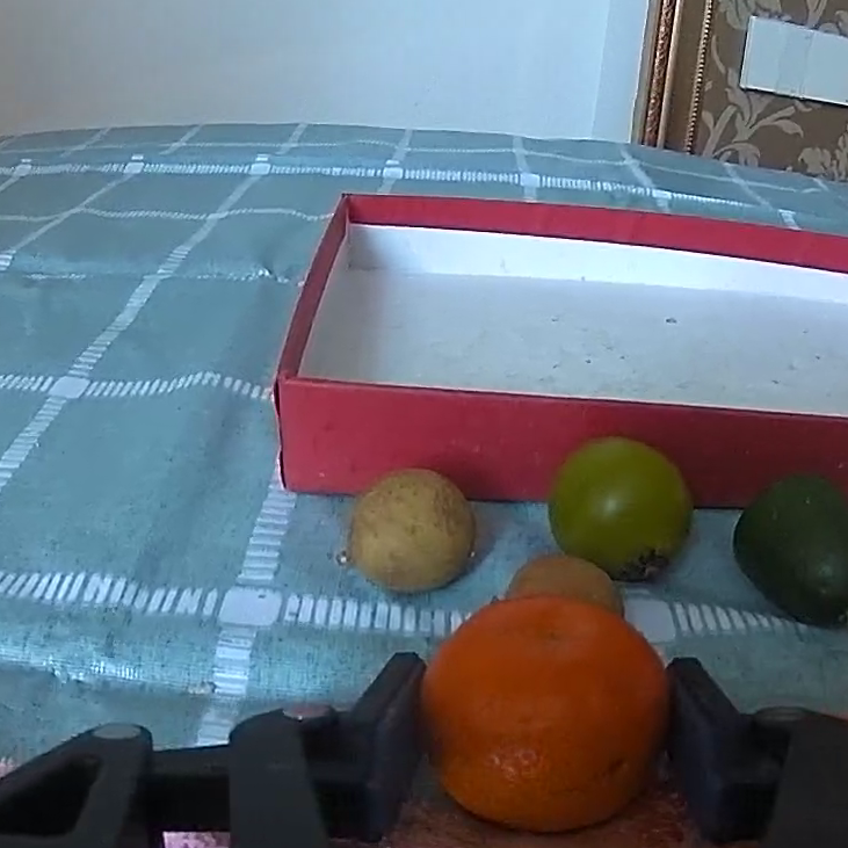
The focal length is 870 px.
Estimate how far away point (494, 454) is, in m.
0.221
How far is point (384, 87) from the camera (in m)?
0.869
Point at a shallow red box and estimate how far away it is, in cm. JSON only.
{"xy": [724, 443], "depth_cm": 22.6}
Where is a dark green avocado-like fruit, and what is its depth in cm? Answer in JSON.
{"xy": [802, 548], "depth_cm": 19.7}
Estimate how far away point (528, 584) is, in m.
0.171
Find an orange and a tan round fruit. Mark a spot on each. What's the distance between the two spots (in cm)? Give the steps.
Orange: pixel (546, 712), depth: about 12.3 cm
Tan round fruit: pixel (413, 530), depth: about 18.8 cm
Gap in the image plane: about 3.7 cm
Depth gap = 18.8 - 12.3 = 6.5 cm
Total distance = sqrt(gap in the image plane^2 + depth gap^2) = sqrt(3.7^2 + 6.5^2) = 7.5 cm
